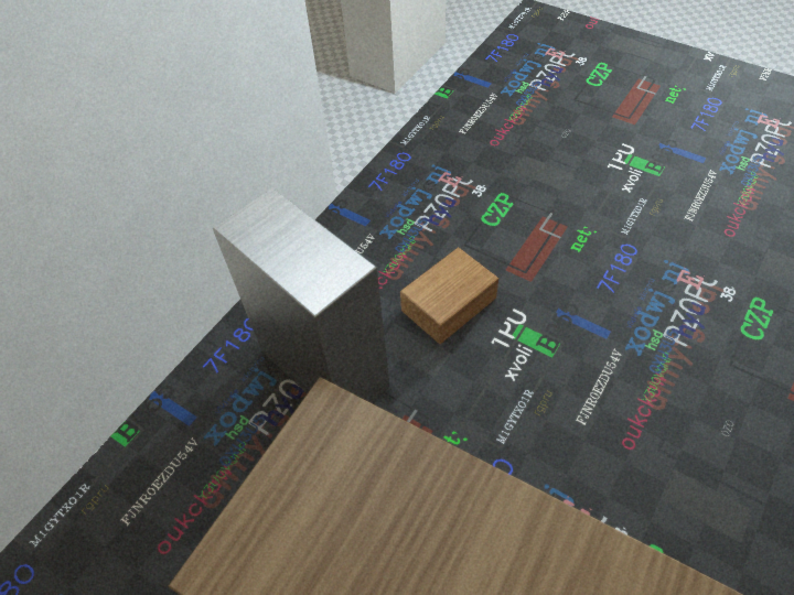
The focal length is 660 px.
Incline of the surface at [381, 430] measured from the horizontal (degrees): 0
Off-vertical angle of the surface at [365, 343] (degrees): 0
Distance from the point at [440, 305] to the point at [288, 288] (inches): 6.3
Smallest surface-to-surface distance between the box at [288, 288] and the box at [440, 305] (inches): 2.0
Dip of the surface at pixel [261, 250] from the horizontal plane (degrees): 0
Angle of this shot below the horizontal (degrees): 54
